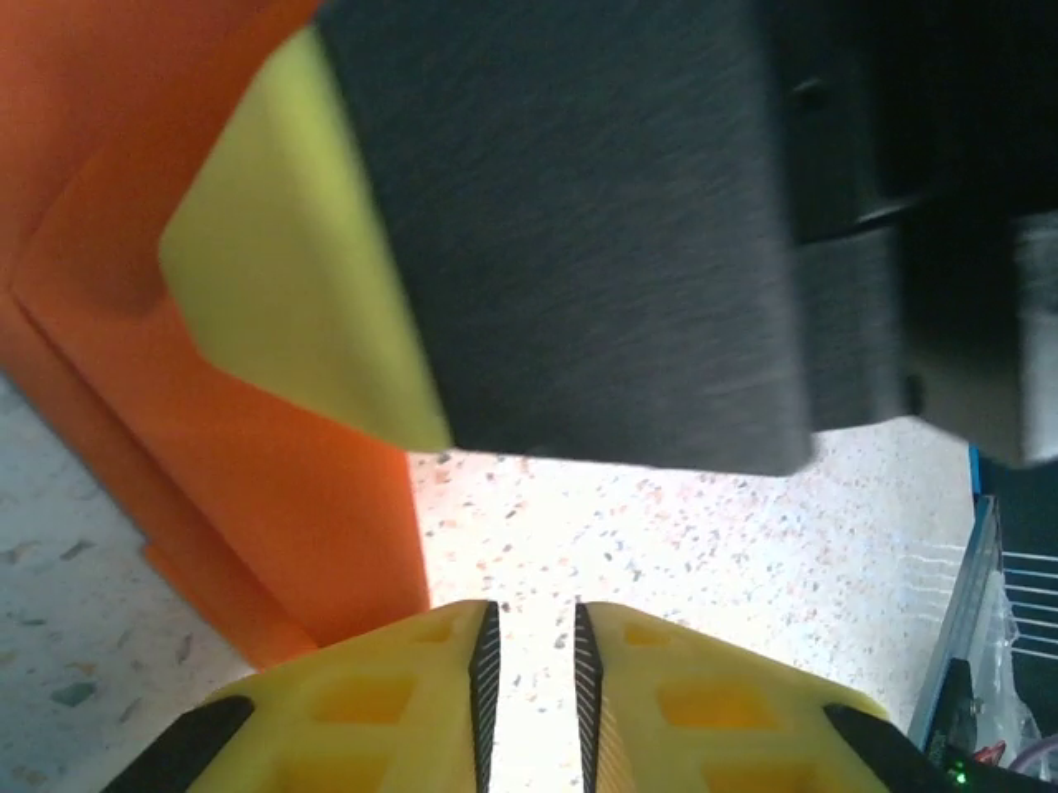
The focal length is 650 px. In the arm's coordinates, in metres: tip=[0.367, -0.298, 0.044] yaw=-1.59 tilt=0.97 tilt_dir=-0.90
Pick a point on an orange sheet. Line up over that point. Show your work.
Orange sheet: pixel (276, 512)
Where the gripper would land: (406, 597)
Gap right in the picture ≈ -0.024 m
Gap up in the picture ≈ 0.017 m
Picture right, in the arm's axes = (cos(yaw), sin(yaw)) = (cos(-1.59), sin(-1.59)) = (-0.019, -1.000)
Picture up, in the arm's axes = (-sin(yaw), cos(yaw)) = (1.000, -0.019)
Move = gap right × picture right + gap up × picture up = -0.024 × (-0.019, -1.000) + 0.017 × (1.000, -0.019) = (0.017, 0.024) m
Goal = tip + move = (0.367, -0.298) + (0.017, 0.024) = (0.384, -0.274) m
Length of the move = √(0.017² + 0.024²) = 0.029 m
Lined up to begin with (within 0.02 m)? 0.029 ≥ 0.02, so no
